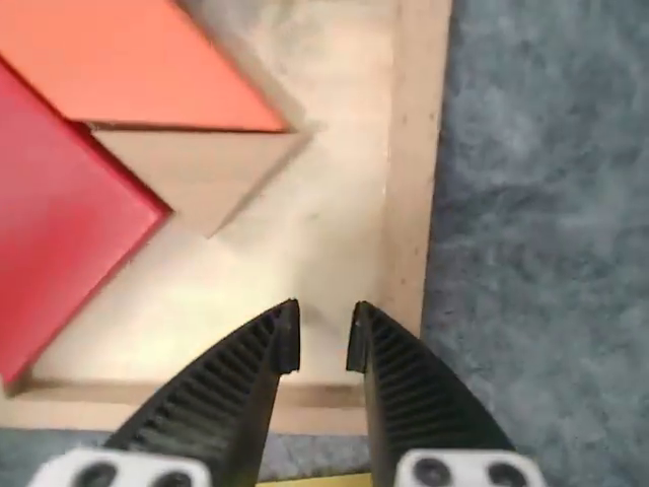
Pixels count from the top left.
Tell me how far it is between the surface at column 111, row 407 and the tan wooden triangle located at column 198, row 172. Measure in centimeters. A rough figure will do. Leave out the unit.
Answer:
8
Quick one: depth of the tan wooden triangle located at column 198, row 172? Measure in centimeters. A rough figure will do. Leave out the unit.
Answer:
11
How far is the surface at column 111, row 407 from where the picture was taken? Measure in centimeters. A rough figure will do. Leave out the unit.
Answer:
14
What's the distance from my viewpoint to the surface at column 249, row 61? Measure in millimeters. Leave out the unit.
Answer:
109
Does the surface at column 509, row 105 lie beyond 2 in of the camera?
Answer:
Yep.
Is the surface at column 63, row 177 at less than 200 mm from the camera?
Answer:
Yep.
